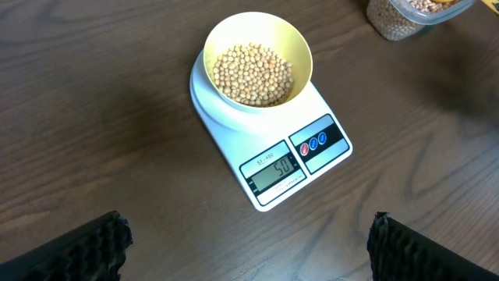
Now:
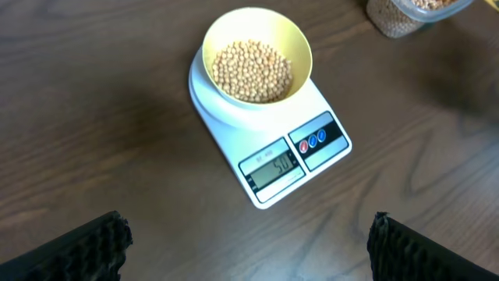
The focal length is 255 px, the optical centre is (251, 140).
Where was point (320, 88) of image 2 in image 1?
[321, 91]
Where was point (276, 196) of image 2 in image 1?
[277, 199]
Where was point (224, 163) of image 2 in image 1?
[225, 166]
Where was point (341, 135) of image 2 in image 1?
[341, 137]
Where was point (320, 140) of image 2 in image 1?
[321, 143]
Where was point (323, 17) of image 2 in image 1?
[324, 20]
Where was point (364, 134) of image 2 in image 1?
[364, 137]
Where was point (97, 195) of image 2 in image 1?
[99, 198]
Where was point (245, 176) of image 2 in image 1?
[246, 178]
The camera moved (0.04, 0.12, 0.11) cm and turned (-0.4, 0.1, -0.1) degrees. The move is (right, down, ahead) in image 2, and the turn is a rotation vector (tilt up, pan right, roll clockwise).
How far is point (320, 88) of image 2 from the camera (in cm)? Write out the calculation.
In image 1: (321, 91)
Lens distortion: small
Without the rotation = (321, 91) rotated by (0.4, -0.1, 0.1) degrees = (321, 89)
Parallax in x = 321 - 320 = 1 px, too small to triangulate
Estimated depth ≈ 36.6 cm
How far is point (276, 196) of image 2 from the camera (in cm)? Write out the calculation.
In image 1: (277, 199)
Lens distortion: small
Without the rotation = (277, 199) rotated by (0.4, -0.1, 0.1) degrees = (276, 197)
Parallax in y = 197 - 196 = 1 px, too small to triangulate
Estimated depth ≈ 29.9 cm
